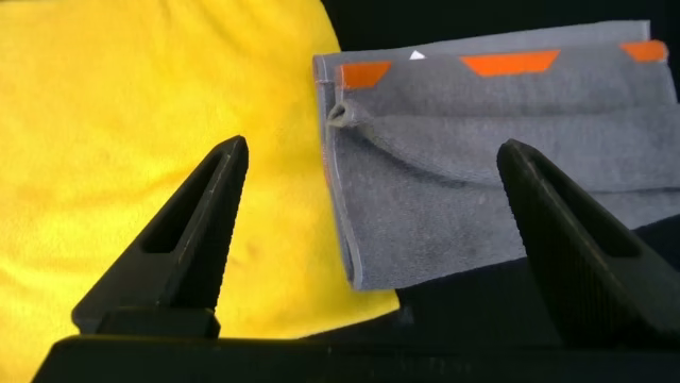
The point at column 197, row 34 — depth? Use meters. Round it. Approx. 0.24 m.
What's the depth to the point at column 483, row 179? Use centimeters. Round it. Approx. 27 cm.
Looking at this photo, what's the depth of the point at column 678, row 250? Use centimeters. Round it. Approx. 30 cm.
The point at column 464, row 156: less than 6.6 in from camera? No.
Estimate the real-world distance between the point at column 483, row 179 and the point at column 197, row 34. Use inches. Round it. Approx. 9 in.
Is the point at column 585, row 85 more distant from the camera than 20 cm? Yes.
